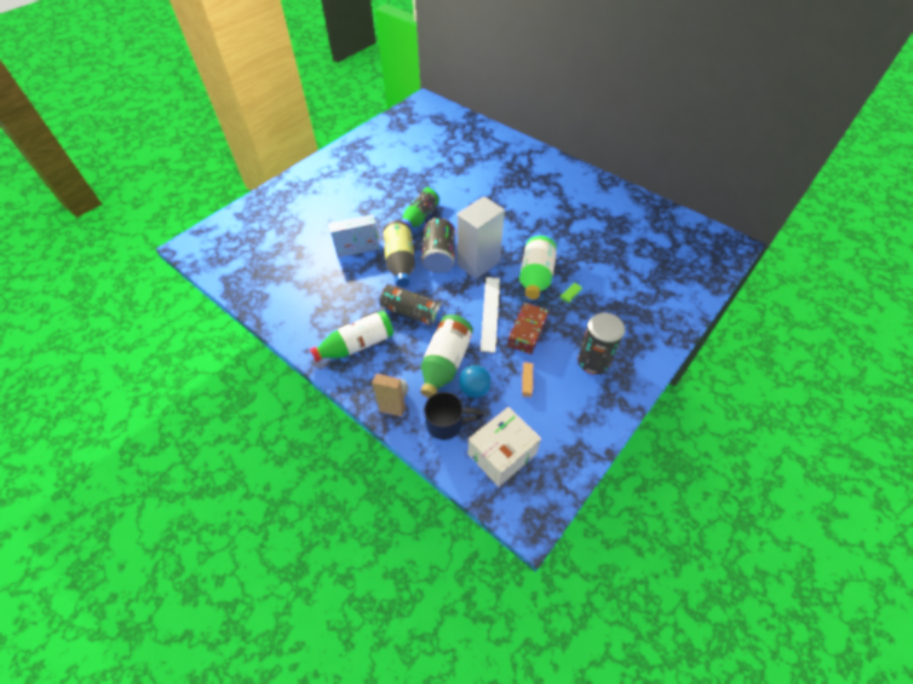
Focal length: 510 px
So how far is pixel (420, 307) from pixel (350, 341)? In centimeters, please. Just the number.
15.9
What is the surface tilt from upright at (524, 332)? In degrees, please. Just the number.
89
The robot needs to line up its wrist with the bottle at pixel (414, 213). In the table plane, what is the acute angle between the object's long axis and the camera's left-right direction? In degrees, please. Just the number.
61
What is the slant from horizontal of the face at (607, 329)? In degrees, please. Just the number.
1
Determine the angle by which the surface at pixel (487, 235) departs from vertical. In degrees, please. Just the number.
0
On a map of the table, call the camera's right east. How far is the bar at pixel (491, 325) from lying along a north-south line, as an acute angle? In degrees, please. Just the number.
6
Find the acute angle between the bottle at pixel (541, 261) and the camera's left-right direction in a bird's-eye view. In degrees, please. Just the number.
77
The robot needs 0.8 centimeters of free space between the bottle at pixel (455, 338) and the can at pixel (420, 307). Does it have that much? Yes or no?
yes
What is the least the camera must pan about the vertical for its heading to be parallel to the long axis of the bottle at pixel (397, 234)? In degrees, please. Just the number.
8
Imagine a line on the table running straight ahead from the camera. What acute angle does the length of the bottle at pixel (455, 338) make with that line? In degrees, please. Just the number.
20
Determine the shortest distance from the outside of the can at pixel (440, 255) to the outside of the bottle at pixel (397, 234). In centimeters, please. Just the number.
1.5
